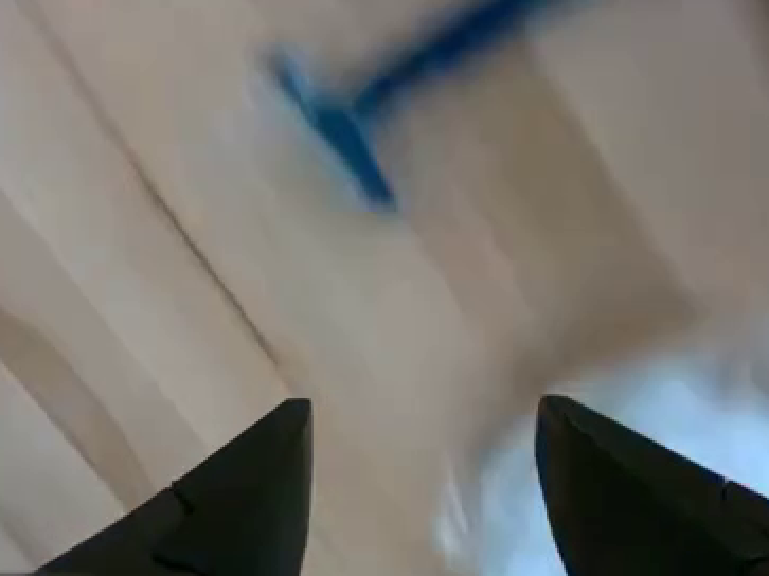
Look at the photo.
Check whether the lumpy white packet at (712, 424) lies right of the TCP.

yes

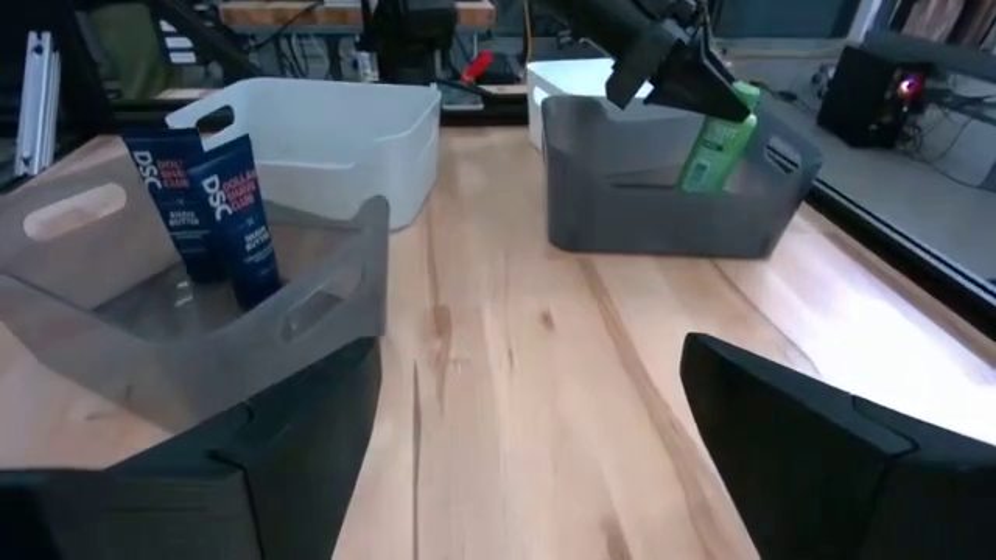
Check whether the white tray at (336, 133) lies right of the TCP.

no

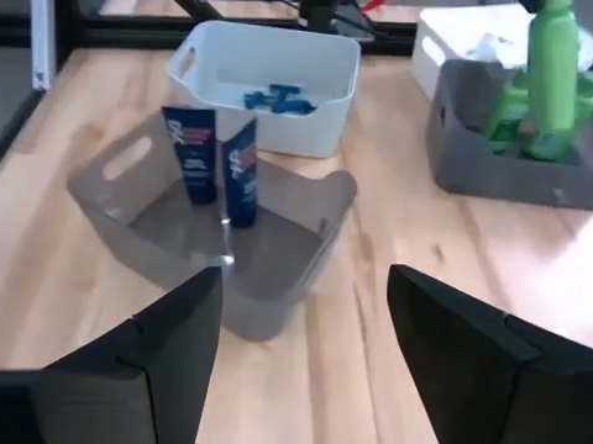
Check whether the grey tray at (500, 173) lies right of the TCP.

yes

